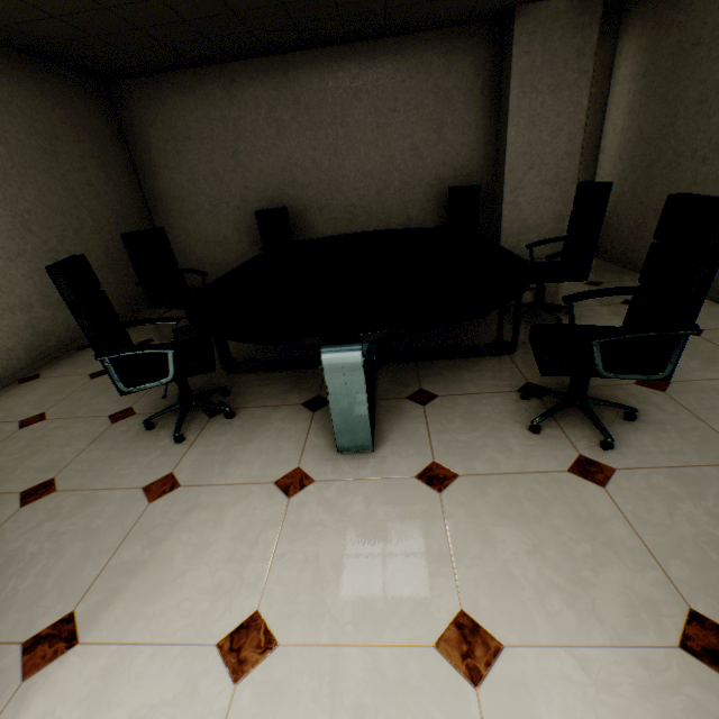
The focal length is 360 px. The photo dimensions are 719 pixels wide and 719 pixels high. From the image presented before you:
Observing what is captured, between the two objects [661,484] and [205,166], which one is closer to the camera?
[661,484]

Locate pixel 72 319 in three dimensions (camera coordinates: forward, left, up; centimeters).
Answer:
(423, 338, 47)

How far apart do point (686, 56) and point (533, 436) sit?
4363 millimetres

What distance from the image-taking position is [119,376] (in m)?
2.09

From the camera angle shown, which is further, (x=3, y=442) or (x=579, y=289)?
(x=579, y=289)

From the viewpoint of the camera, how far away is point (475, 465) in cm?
188

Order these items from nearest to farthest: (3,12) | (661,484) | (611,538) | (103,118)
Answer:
(611,538) → (661,484) → (3,12) → (103,118)

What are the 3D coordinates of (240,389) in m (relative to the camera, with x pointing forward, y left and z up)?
(2.89, 0.95, -0.24)

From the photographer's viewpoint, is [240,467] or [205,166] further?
[205,166]

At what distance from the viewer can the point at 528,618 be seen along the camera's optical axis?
1227 millimetres

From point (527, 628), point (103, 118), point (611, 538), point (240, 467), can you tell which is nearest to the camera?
point (527, 628)

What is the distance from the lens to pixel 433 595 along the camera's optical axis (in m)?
1.33

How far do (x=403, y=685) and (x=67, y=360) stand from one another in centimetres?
443

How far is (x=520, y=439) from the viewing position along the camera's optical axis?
2020 millimetres

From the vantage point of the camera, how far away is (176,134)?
5.28 metres

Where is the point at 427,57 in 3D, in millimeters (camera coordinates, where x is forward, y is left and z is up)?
(4730, -894, 3969)

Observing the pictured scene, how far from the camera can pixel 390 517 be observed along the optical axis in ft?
5.42

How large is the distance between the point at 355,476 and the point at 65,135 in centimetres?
541

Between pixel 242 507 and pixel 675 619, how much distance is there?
1742 mm

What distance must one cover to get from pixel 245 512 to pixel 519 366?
2146 millimetres

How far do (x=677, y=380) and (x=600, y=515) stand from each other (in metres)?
1.44

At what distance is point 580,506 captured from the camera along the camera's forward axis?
1.60 metres

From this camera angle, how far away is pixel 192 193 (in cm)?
563
